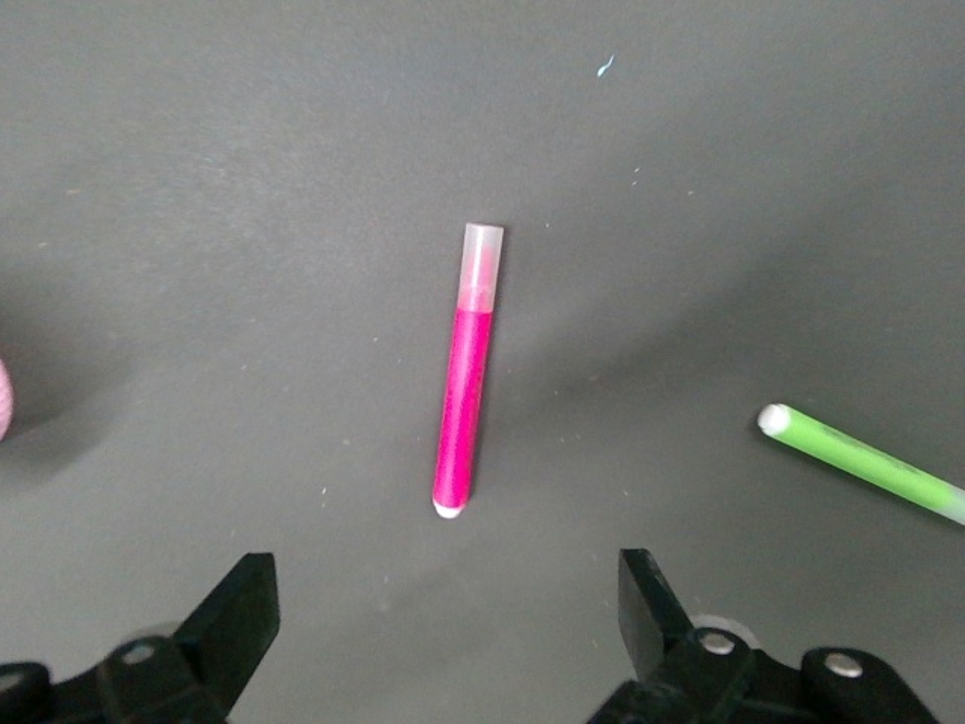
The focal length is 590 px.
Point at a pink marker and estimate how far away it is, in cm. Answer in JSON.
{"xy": [484, 240], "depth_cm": 24.2}
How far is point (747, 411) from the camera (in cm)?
27.2
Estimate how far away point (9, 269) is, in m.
0.247
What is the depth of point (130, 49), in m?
0.225
